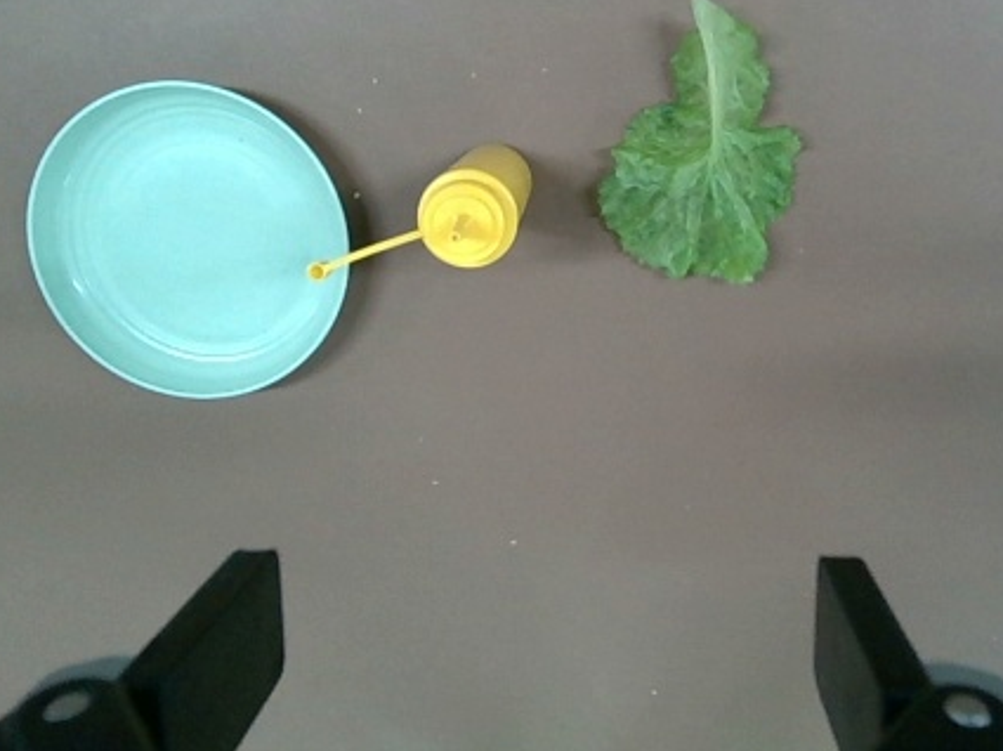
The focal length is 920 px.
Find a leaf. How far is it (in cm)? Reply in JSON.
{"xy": [697, 187], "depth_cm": 55.0}
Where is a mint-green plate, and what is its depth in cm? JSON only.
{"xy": [182, 211], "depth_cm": 57.1}
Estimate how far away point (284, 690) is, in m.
0.65
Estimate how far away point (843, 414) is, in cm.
59.8
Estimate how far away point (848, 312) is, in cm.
58.4
